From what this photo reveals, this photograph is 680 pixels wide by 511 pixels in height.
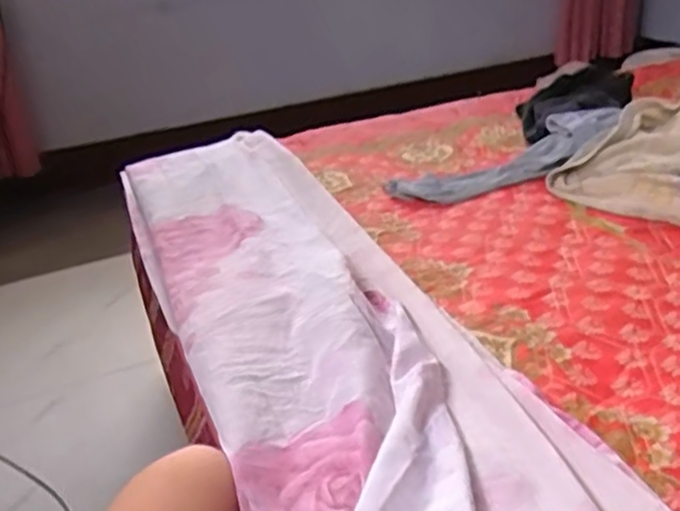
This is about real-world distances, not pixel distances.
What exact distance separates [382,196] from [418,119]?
49.6cm

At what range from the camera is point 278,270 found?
949 millimetres

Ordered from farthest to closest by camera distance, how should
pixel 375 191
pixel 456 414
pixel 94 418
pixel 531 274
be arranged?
pixel 94 418 > pixel 375 191 > pixel 531 274 > pixel 456 414

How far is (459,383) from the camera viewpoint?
2.435 ft

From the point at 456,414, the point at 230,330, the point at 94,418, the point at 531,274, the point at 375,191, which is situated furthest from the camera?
the point at 94,418

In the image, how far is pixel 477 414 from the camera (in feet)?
2.305

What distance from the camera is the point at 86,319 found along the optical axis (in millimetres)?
1912

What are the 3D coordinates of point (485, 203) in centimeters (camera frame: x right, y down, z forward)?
(24.4, -8.7, 121.3)

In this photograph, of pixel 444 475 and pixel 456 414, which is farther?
pixel 456 414

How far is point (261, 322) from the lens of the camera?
83.7cm

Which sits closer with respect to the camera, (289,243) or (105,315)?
(289,243)

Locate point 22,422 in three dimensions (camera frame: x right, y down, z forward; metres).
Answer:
(-0.692, 0.364, 1.572)

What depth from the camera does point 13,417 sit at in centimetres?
158.4

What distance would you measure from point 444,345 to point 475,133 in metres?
0.863

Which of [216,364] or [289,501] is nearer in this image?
[289,501]

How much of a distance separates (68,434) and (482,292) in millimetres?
1034

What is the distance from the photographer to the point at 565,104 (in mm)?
1512

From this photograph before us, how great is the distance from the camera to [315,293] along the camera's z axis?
86.0 centimetres

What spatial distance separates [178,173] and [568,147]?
0.724 meters

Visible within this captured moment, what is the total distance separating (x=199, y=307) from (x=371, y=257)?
25.0cm

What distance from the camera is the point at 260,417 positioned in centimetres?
70.4

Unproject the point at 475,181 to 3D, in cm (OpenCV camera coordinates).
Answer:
(24.4, -13.3, 129.7)

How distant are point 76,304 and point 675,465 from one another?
1.701 m
